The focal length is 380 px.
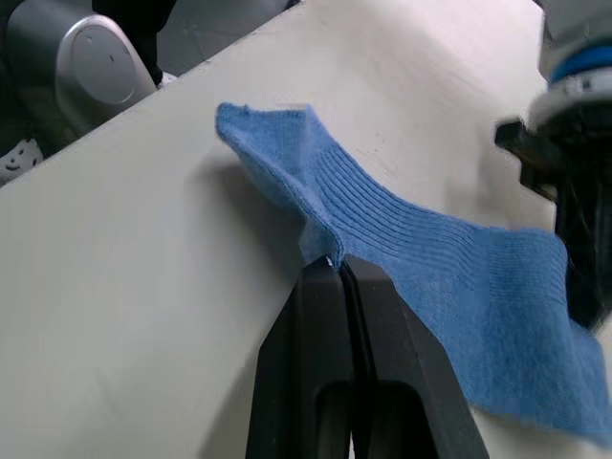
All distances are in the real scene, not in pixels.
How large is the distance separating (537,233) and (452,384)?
114 millimetres

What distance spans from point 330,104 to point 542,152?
10.5cm

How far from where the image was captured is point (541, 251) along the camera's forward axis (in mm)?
145

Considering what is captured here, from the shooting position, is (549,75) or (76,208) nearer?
(76,208)

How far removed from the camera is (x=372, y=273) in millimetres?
80

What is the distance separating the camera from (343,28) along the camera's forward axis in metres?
0.237

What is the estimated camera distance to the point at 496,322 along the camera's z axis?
139mm

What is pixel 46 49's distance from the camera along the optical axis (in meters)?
0.251

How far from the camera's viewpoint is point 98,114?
0.980 ft

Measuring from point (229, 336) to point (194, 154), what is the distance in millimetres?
66

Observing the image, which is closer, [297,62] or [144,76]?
[297,62]

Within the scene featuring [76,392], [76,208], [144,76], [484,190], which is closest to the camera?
[76,392]

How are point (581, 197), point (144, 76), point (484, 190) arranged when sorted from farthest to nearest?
point (144, 76)
point (484, 190)
point (581, 197)

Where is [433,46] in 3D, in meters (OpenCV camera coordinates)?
(0.099, -0.142, 0.287)

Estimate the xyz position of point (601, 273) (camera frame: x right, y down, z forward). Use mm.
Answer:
(123, 18, 154)

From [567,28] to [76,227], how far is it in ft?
0.786

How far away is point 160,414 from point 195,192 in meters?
0.067

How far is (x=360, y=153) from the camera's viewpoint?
0.174m

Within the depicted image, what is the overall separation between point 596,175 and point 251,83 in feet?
0.529

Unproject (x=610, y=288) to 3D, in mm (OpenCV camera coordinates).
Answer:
(126, 24, 153)

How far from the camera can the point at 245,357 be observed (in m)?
0.104

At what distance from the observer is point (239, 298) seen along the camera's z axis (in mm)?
112
